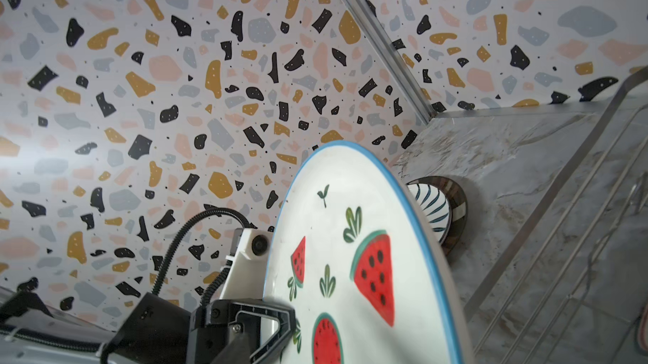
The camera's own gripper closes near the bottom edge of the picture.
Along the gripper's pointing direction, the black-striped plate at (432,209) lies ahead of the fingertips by 32.0 centimetres.
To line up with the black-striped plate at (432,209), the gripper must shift right.
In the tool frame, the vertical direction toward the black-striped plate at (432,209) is down.
